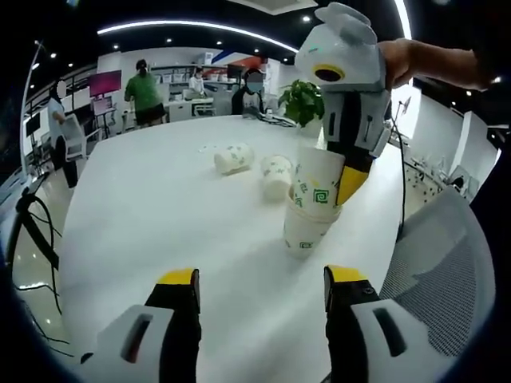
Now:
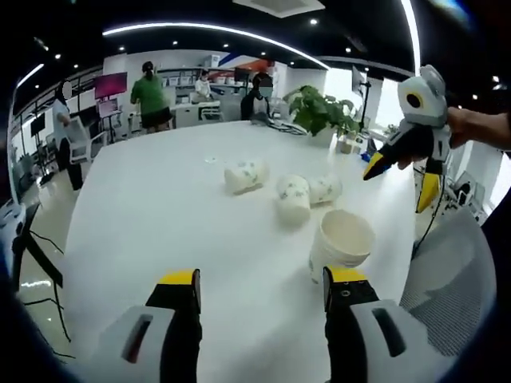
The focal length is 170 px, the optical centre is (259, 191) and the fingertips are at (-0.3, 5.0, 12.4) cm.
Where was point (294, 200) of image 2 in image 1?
[275, 176]
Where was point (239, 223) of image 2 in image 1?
[226, 200]
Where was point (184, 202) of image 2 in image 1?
[177, 184]
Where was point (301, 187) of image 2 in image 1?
[282, 165]
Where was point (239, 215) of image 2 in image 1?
[227, 192]
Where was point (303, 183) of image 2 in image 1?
[285, 162]
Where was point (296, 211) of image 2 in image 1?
[278, 186]
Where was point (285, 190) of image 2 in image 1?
[268, 168]
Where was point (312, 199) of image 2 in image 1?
[296, 178]
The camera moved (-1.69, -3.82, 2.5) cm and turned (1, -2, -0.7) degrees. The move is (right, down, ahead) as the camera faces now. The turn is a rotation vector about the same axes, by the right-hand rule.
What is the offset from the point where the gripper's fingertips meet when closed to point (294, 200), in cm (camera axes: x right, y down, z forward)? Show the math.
Same point in image 1: (275, 176)
Lens distortion: small
Corrected for the turn = (275, 176) rotated by (-1, 2, 0.7) degrees = (281, 179)
Shift in y = 179 - 200 = -21 px
Pixels from centre = 179 - 191 = -12 px
Depth = (focal length * move down - pixels from centre * move ahead) / shift = (170 * (-3.82) - (-12) * 2.5) / (-21) = (-649.4 - (-30)) / (-21) = -619.4 / (-21) = 29.5 cm
Right of the camera = (x - centre x) * depth / focal length = (294 - 259) * 29.5 / 170 = 6.1 cm
Down from the camera = (y - centre y) * depth / focal length = (200 - 191) * 29.5 / 170 = 1.6 cm
Offset = (right, down, depth) - fingertips = (6.1, 1.6, 29.5) - (-0.3, 5.0, 12.4) = (6.4, -3.4, 17.1) cm
Would the fingertips close on that exact spot? no
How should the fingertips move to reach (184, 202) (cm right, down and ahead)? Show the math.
Same point in image 1: (177, 184)
Lens distortion: too large to triangulate
Estimated depth: about 34.0 cm
Right of the camera: about -16.2 cm
Down from the camera: about 2.2 cm
Offset = (right, down, depth) - fingertips = (-16.2, 2.2, 34.0) - (-0.3, 5.0, 12.4) = (-15.9, -2.8, 21.6) cm
Would the fingertips close on that exact spot? no
